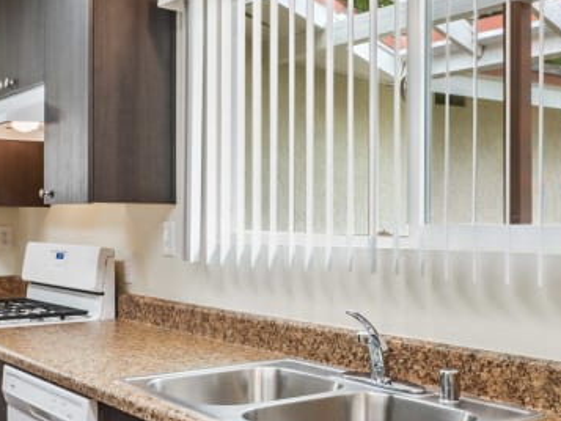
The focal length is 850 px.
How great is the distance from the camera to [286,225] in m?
2.33

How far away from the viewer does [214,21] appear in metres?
2.58

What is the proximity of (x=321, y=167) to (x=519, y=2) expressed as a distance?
0.68m

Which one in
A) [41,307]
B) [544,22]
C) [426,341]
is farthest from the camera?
[41,307]

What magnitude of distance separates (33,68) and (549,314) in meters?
2.12

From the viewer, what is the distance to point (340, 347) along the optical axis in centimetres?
218

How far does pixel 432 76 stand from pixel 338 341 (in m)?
0.72

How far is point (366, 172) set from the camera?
2.10 m

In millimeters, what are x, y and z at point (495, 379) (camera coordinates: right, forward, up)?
(449, 1802, -355)

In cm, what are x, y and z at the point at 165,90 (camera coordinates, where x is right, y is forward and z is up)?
(-39, 287, 41)

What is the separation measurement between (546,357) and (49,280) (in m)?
2.29

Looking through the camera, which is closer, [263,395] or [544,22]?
[544,22]

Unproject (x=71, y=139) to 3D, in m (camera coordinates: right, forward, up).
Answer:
(-0.71, 2.83, 0.24)

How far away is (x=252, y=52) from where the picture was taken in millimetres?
2432

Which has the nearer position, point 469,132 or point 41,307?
point 469,132

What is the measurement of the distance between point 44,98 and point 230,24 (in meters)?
0.86

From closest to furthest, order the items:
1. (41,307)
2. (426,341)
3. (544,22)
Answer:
(544,22)
(426,341)
(41,307)

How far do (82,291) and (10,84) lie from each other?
34.0 inches

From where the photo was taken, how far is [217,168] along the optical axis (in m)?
2.55

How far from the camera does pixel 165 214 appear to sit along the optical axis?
2991 millimetres

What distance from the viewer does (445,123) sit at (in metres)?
1.88

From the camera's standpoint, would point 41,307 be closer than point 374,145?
No

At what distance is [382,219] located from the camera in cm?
203
